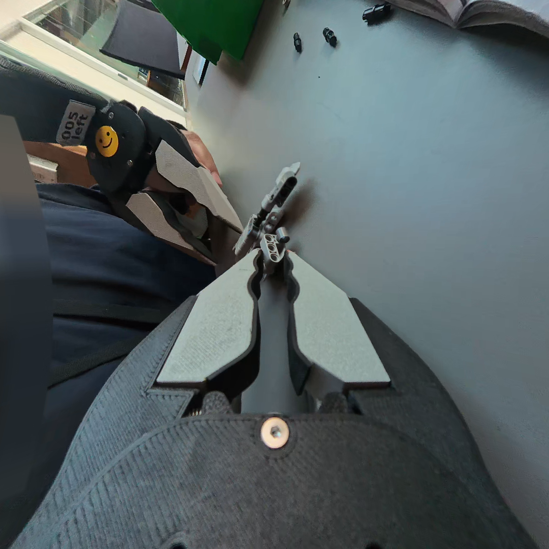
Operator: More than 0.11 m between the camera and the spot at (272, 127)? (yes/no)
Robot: yes
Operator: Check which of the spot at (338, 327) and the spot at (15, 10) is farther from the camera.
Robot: spot at (15, 10)
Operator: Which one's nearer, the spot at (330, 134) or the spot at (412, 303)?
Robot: spot at (412, 303)
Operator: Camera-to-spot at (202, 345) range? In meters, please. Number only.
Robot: 0.074
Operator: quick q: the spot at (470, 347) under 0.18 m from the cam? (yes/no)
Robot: yes
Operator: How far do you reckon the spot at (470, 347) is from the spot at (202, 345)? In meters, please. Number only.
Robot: 0.089
